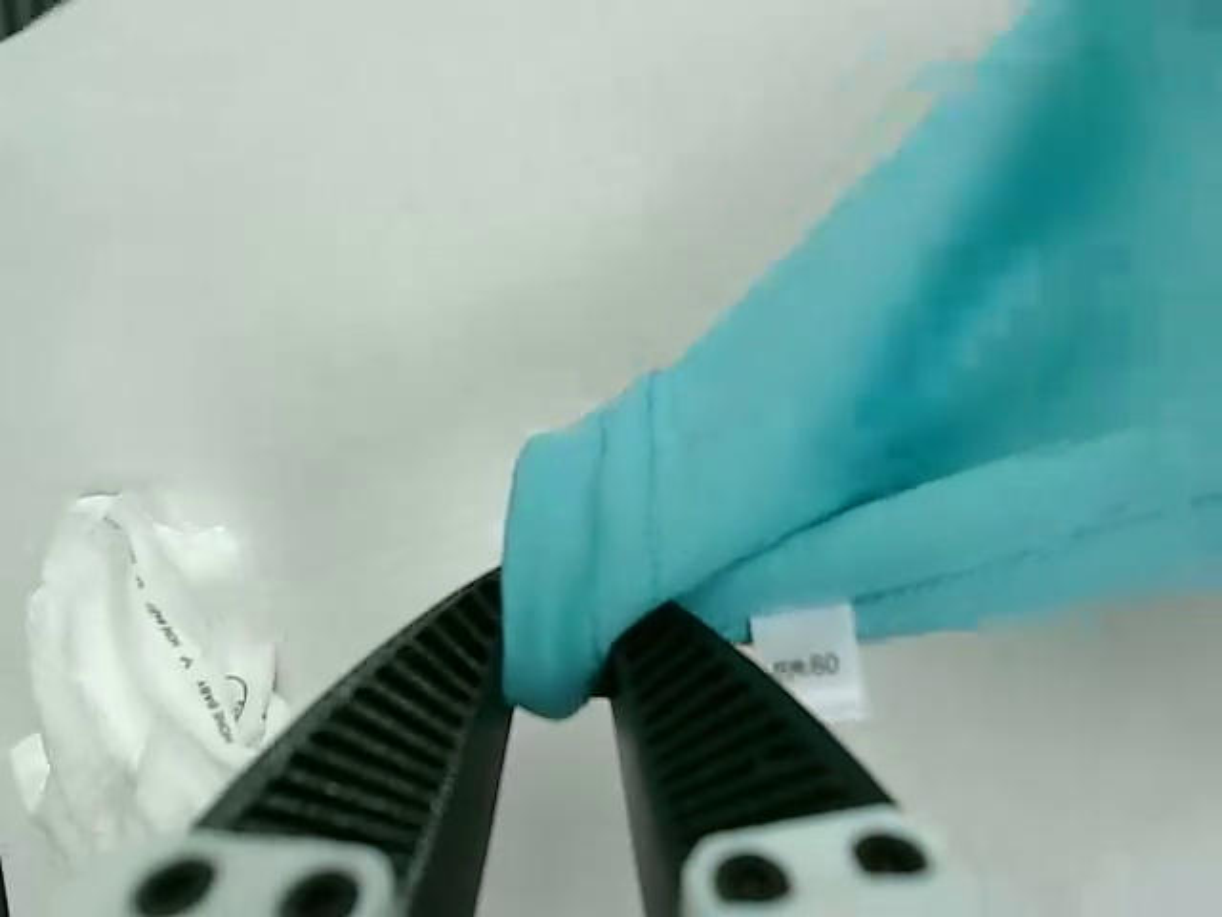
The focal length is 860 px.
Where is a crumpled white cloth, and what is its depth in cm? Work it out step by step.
Position in the image: (134, 652)
Edges: (32, 671), (277, 696)
Apparent size = sqrt((277 - 32)**2 + (696 - 671)**2) = 246 px
Physical size ~ 9.7 cm
Depth = focal length * physical size / apparent size = 860 * 9.7 / 246 = 33.9 cm
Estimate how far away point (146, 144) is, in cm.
41.6
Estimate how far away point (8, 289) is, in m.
0.45
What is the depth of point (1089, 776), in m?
0.27
